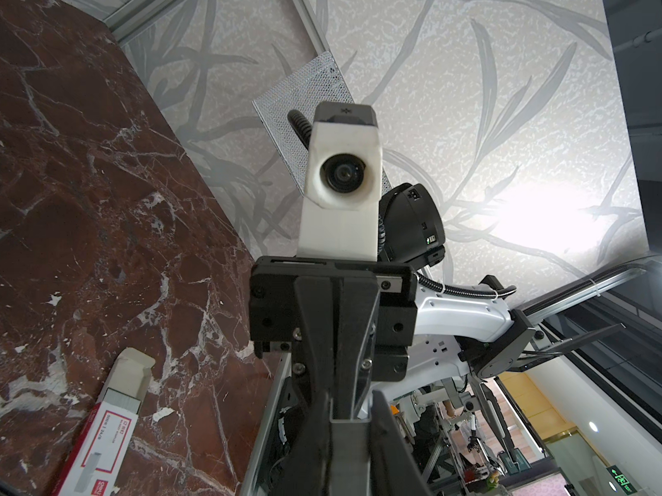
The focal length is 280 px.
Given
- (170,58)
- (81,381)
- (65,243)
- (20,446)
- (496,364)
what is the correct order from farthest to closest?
(170,58) → (496,364) → (65,243) → (81,381) → (20,446)

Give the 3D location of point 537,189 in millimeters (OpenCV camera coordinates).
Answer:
(527, -138, 674)

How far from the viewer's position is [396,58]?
61.4 cm

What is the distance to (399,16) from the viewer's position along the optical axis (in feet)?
1.937

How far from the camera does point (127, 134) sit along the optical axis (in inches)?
19.29

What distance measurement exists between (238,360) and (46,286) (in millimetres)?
275

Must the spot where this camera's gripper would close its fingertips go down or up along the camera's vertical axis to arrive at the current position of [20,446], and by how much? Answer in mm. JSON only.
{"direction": "down", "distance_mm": 91}

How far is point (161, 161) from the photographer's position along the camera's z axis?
542 mm

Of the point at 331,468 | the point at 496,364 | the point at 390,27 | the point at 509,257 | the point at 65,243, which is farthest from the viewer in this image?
the point at 509,257

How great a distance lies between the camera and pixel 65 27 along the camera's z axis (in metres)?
0.471

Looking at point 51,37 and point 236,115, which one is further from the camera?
point 236,115

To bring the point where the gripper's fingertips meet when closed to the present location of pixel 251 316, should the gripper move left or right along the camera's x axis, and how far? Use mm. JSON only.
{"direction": "left", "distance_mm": 51}

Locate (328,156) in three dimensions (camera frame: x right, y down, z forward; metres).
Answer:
(-0.001, -0.038, 0.123)

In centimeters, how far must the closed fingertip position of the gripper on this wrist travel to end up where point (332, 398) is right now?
1.1

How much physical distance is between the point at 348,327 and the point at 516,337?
0.337m

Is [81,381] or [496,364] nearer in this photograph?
[81,381]

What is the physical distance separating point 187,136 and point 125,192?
0.989 ft

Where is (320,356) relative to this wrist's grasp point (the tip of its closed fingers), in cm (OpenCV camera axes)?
(-1.0, -0.9, 2.2)

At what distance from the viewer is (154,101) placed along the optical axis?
26.02 inches

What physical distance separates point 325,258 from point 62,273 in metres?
0.307

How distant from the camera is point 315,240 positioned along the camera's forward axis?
0.163m

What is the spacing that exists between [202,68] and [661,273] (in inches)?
48.41

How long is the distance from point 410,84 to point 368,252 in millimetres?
599

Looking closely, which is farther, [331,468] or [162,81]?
[162,81]

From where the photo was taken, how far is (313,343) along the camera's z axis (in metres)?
0.120

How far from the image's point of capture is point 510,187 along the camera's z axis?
676mm

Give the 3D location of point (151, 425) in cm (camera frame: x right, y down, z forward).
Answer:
(-19.5, 18.2, 32.0)
